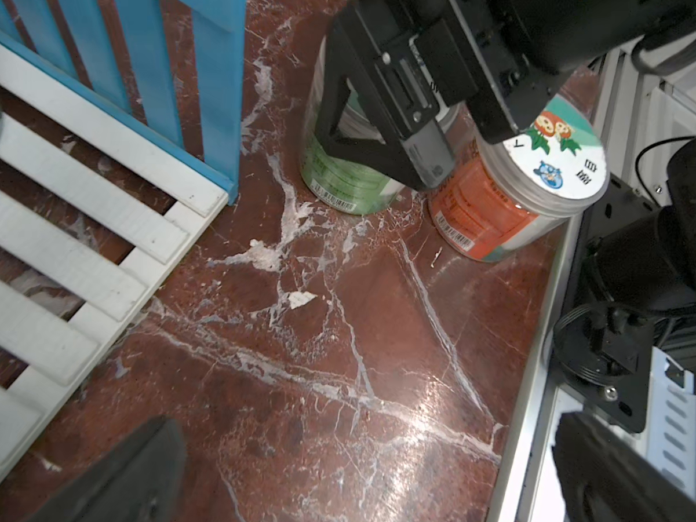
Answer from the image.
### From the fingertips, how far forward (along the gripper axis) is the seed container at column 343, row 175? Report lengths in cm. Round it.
15 cm.

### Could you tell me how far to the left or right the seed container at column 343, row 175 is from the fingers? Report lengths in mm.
14 mm left.

